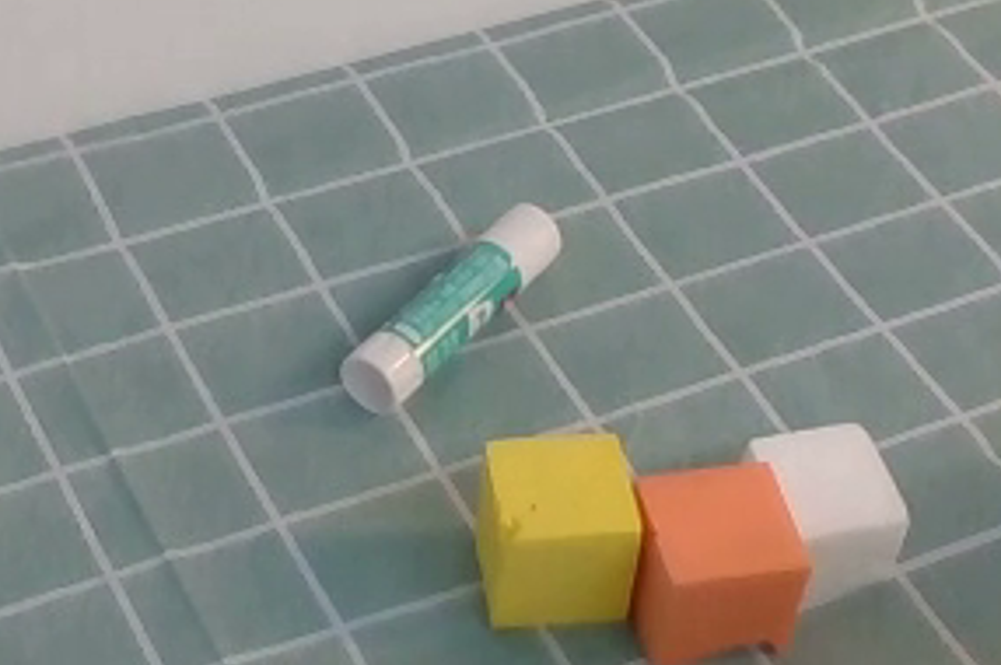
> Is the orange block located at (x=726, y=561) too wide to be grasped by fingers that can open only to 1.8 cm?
Yep.
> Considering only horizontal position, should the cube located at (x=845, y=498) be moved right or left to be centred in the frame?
Left.
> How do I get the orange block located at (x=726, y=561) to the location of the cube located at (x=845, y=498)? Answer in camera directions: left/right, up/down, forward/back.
Right: 3.4 cm, up: 1.6 cm and forward: 2.5 cm.
